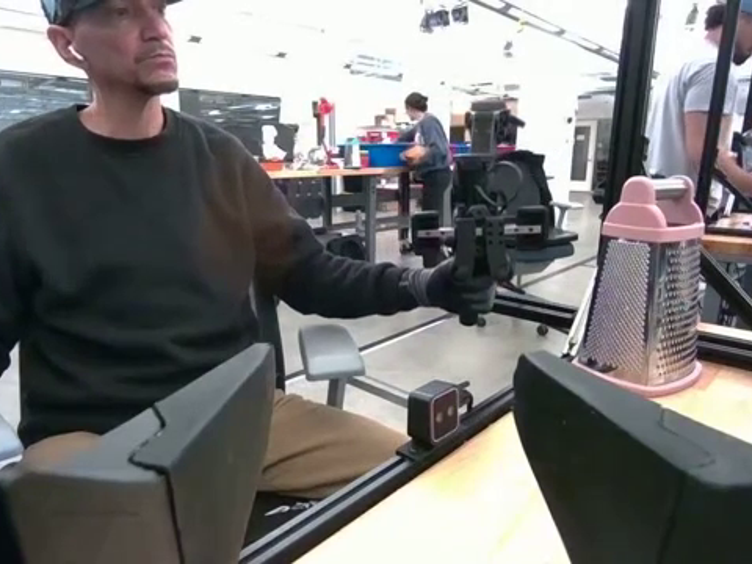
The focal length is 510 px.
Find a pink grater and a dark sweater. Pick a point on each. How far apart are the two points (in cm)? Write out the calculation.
Pink grater: at (639, 342), depth: about 58.9 cm
Dark sweater: at (141, 226), depth: about 65.0 cm
Gap across the image: about 62.0 cm
Depth gap = 65.0 - 58.9 = 6.1 cm
Distance = sqrt(gap across the image^2 + depth gap^2) = sqrt(62.0^2 + 6.1^2) = 62.3 cm
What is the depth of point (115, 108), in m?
0.65
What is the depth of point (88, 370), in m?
0.65
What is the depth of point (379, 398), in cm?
250.5
